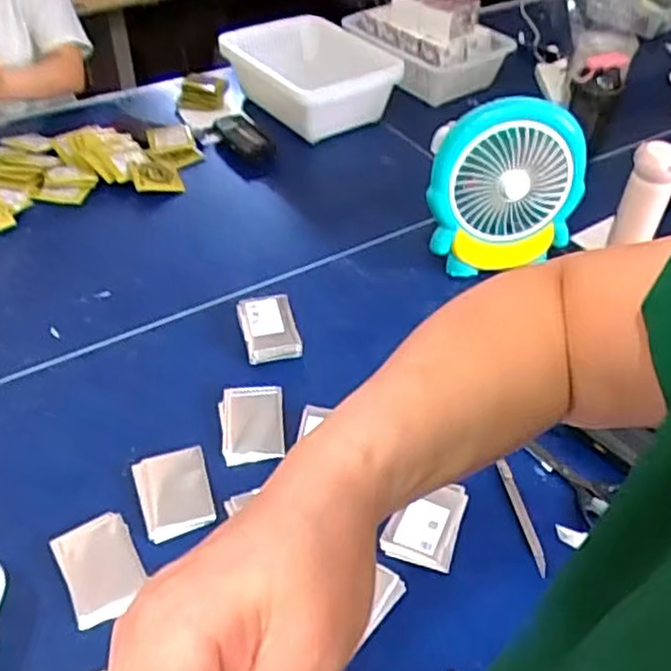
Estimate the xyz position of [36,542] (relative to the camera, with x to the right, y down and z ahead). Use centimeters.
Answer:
(-33.5, 23.2, 77.8)

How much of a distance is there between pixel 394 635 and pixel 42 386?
588 millimetres

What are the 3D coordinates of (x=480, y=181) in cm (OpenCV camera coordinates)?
(21.5, -22.9, 103.2)

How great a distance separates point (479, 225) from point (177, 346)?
0.50 m

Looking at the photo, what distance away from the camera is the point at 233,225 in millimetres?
1243

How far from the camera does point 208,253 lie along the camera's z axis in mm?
1193

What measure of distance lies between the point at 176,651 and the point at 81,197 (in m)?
1.27

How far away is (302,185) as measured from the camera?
1.41m

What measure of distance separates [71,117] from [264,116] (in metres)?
0.47

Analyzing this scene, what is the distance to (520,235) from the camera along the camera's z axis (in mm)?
1097

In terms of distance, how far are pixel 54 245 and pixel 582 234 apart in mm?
937

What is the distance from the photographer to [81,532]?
0.77 m

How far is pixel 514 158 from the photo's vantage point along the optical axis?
102.1cm

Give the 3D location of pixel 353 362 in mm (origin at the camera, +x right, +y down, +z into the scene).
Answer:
(27, 39, 1002)

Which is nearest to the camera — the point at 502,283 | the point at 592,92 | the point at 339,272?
the point at 502,283

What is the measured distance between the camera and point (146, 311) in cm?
110.0

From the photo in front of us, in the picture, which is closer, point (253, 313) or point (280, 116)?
point (253, 313)

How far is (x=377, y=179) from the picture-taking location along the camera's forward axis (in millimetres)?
1425

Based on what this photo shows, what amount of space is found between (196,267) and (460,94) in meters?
0.86

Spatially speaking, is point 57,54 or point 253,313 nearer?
point 253,313

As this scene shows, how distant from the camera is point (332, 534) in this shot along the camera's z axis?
8.28 inches

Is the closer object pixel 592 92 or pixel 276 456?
pixel 276 456

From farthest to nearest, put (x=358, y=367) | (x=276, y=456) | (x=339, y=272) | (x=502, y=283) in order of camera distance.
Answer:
(x=339, y=272) → (x=358, y=367) → (x=276, y=456) → (x=502, y=283)
